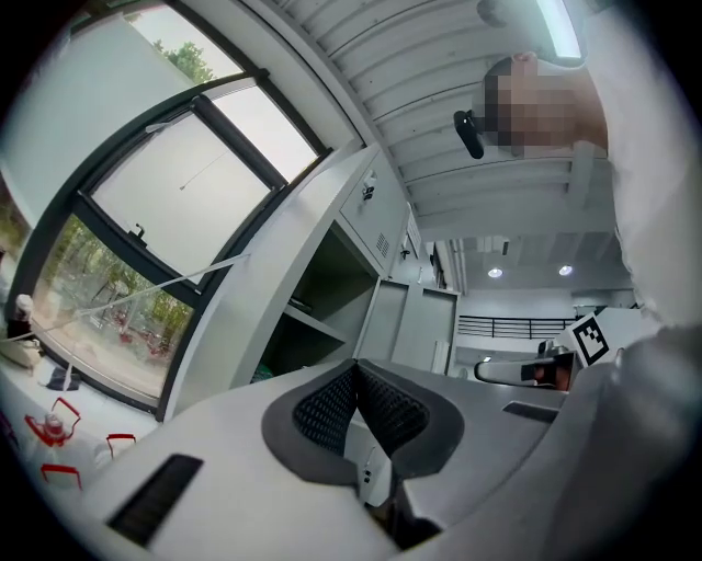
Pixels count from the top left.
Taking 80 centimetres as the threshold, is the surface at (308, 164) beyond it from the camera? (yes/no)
yes
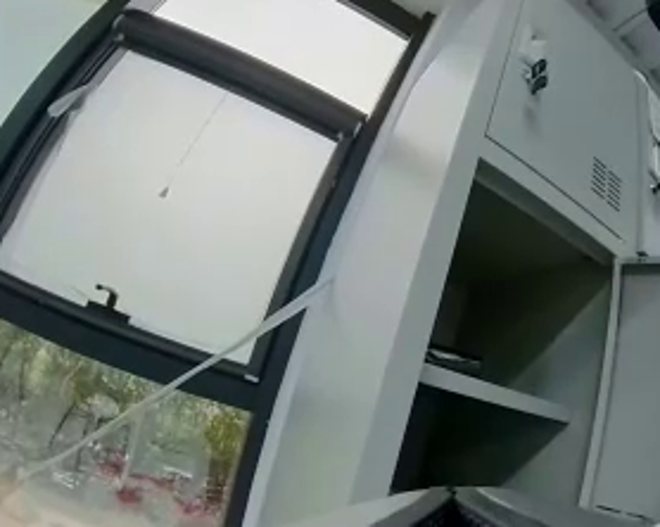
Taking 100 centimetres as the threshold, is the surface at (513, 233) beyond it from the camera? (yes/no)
no
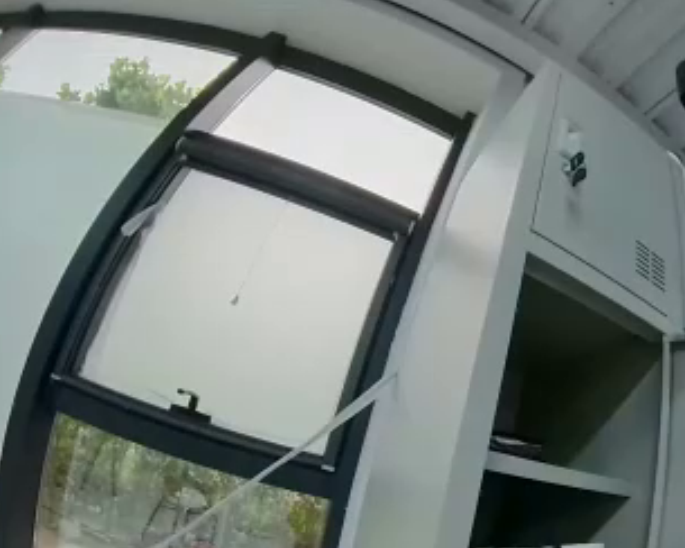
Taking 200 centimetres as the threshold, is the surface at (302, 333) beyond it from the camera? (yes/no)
no
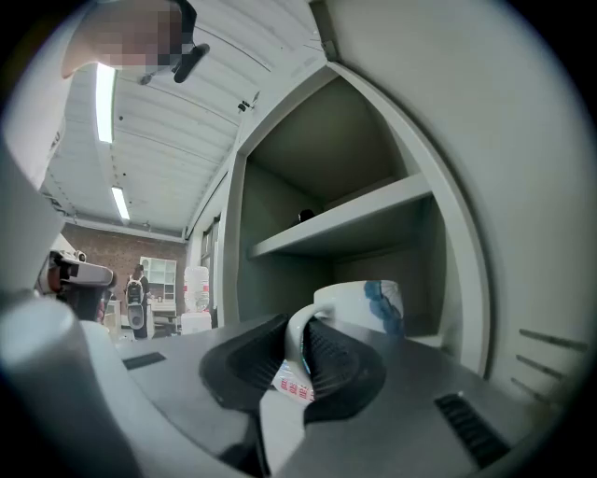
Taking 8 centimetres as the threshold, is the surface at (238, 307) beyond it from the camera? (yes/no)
yes
